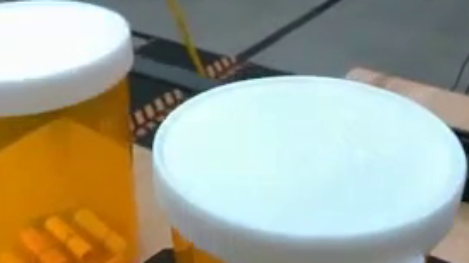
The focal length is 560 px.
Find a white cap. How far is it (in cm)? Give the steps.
Position in the image: (312, 164)
Endpoints: (155, 140), (454, 214)
Size in pixels = √((454 - 155)² + (214 - 140)²) = 308 px
Real size ≈ 4.3 cm
Distance from the camera = focal length × real size / size in pixels = 560 × 4.3 / 308 = 7.8 cm
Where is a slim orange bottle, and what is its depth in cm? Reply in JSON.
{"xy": [16, 67], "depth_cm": 10.4}
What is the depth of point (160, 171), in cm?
7.7
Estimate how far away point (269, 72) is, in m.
2.503
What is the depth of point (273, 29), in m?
2.908
